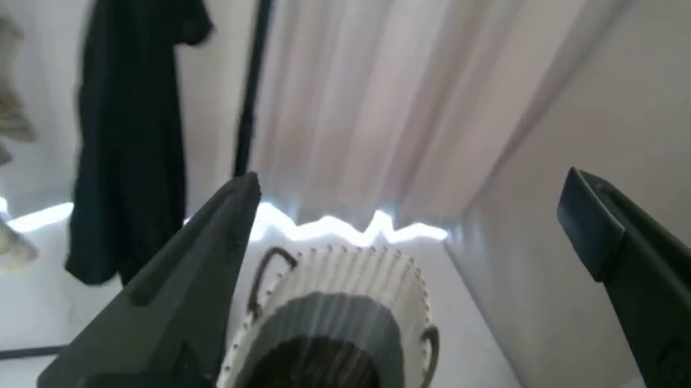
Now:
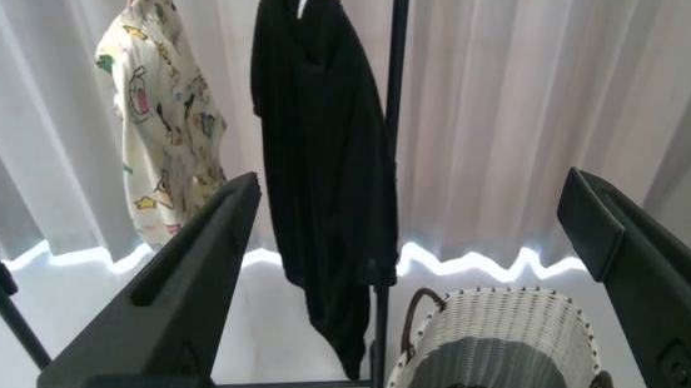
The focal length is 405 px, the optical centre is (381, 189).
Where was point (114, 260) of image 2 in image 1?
out of view
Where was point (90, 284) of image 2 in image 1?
out of view
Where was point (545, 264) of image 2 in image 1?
[395, 228]
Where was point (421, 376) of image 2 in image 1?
[266, 330]
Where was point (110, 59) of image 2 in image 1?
out of view
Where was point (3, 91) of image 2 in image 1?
out of view
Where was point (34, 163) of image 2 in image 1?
out of view
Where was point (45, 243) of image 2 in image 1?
out of view
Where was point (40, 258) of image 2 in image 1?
out of view
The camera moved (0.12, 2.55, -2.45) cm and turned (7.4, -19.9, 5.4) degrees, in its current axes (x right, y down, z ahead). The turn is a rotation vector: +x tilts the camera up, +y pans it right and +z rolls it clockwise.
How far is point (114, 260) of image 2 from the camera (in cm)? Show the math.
Match in image 1: out of view, so can't triangulate
Depth ≈ 139.7 cm
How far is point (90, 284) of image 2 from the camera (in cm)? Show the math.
Match in image 1: out of view, so can't triangulate
Depth ≈ 132.0 cm
